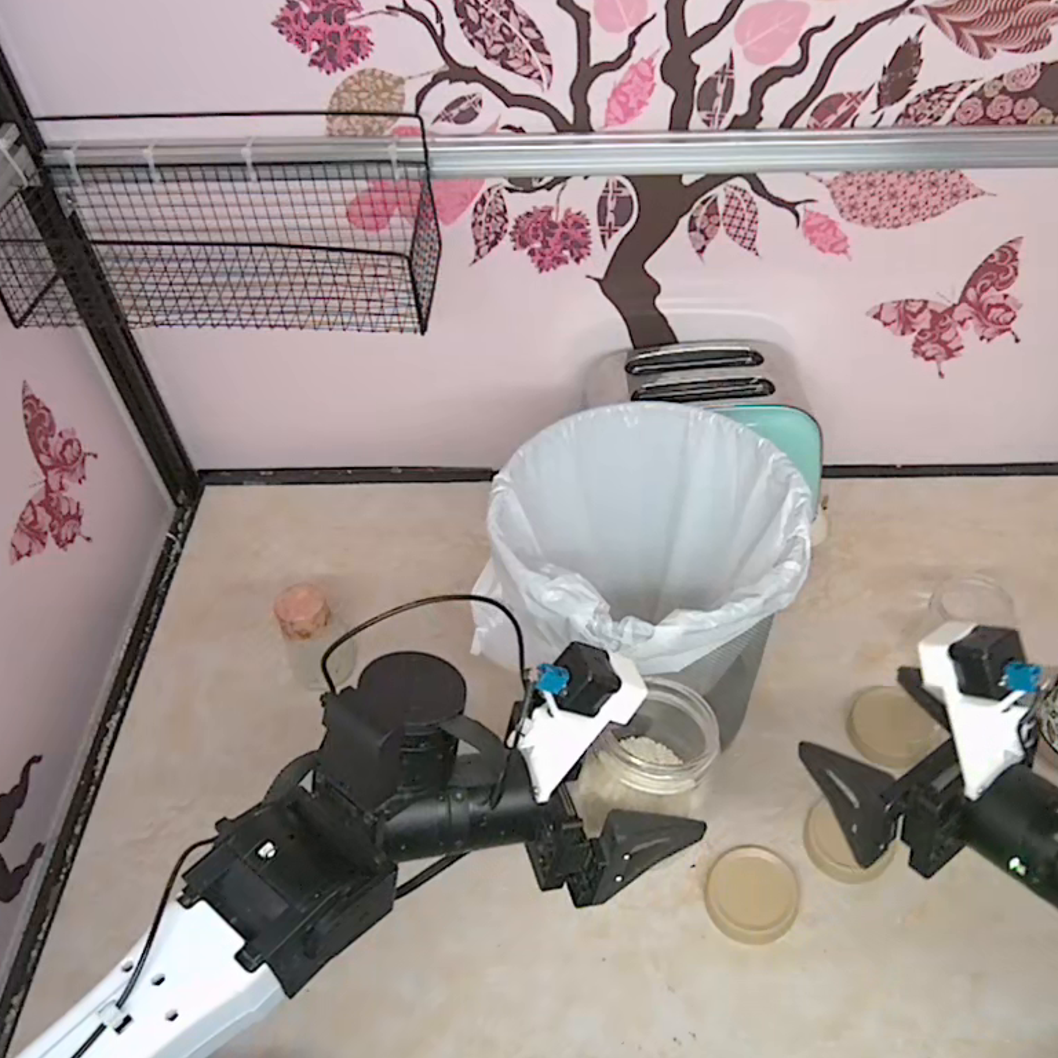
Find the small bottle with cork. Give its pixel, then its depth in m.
(301, 609), 0.967 m
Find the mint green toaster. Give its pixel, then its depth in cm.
(758, 385), 107.5 cm
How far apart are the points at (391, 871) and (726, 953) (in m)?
0.45
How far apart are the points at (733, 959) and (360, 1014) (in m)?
0.32
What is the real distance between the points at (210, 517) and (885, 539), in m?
0.81
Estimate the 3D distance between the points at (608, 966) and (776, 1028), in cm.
14.9
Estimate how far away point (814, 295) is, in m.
1.11
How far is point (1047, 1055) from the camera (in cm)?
82.1
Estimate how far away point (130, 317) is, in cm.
107.2
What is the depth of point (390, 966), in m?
0.88
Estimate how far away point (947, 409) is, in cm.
120.6
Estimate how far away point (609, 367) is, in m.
1.11
